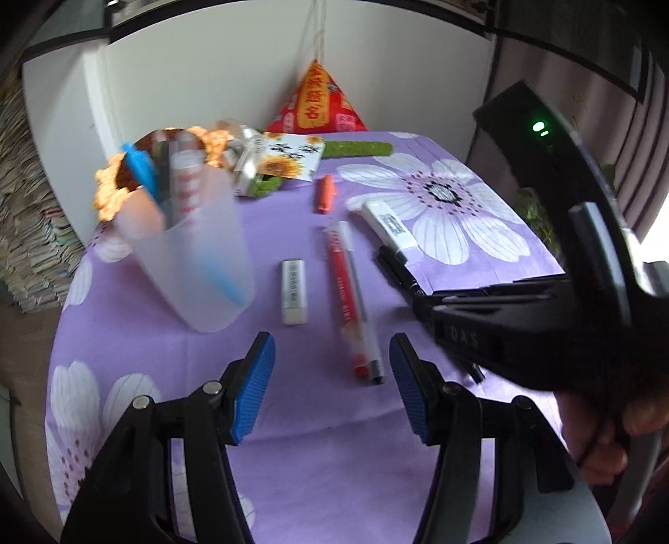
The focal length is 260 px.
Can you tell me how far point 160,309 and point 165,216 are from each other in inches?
3.41

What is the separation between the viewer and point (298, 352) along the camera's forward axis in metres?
0.16

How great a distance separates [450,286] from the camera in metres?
0.21

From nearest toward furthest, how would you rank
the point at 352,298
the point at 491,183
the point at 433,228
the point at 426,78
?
1. the point at 352,298
2. the point at 433,228
3. the point at 426,78
4. the point at 491,183

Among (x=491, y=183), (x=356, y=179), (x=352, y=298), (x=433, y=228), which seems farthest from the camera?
(x=491, y=183)

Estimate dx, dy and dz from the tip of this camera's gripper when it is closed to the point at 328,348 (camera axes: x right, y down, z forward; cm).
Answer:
(-0.5, 1.6, 3.6)

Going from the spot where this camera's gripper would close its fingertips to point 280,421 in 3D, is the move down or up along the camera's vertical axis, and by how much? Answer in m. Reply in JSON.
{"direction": "down", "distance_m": 0.054}

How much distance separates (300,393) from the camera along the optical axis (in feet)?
0.48

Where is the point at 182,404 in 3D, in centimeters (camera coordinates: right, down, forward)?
(-5.4, 4.6, 7.0)

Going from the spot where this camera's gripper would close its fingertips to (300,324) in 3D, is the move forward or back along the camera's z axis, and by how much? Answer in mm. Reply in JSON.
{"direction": "forward", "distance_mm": 47}

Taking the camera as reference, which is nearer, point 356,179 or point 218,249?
point 218,249

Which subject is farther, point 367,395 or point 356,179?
point 356,179

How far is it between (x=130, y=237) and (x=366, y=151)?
33.2 cm

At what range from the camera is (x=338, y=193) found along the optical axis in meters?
0.28

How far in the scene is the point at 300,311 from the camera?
17.5 centimetres

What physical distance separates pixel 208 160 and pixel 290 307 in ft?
0.73

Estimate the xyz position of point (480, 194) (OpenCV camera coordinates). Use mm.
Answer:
(208, -113, 315)

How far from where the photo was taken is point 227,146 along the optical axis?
26.3 cm

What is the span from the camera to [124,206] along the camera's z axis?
11.3cm

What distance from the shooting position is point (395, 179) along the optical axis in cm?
31.2

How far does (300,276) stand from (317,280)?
16 millimetres

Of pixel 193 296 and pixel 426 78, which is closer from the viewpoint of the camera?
pixel 193 296

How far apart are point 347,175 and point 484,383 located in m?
0.27

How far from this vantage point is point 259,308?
0.603 ft

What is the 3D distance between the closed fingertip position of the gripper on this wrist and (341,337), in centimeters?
4.3

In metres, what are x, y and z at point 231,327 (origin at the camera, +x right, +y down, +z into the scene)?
(-0.076, 0.039, 0.172)

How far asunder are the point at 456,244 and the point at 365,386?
172mm
